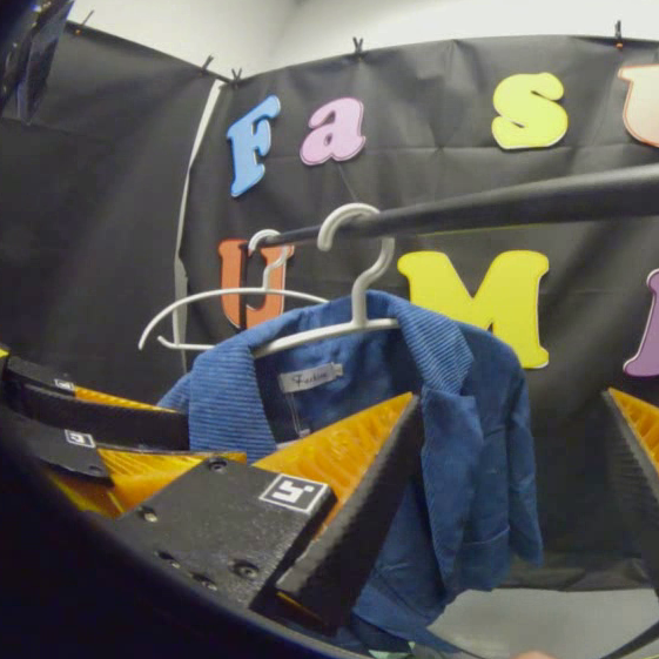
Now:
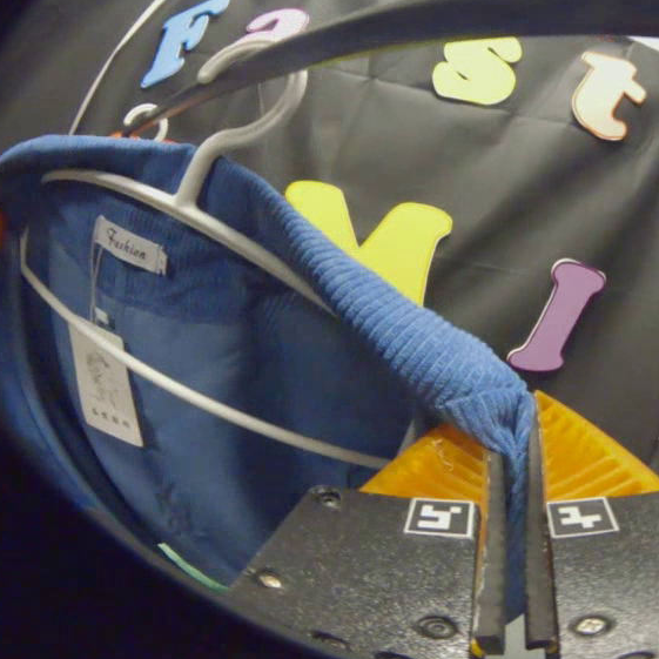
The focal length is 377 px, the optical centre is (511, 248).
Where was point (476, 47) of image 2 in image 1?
[520, 93]
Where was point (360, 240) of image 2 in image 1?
[471, 293]
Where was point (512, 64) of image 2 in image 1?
[558, 100]
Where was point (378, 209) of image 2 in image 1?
[481, 263]
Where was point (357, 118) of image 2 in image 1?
[440, 186]
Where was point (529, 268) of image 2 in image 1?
[627, 284]
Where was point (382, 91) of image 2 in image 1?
[453, 157]
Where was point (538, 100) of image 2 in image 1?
[593, 127]
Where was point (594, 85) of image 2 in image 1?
[639, 98]
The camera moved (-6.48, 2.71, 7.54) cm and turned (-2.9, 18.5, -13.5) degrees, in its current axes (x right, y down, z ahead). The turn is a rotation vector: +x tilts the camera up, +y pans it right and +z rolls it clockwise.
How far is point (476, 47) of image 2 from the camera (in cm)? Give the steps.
Match in image 1: (520, 93)
Lens distortion: too large to triangulate
Depth ≈ 75.1 cm
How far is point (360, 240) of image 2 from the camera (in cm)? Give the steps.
Match in image 1: (471, 293)
Lens distortion: too large to triangulate
Depth ≈ 68.7 cm
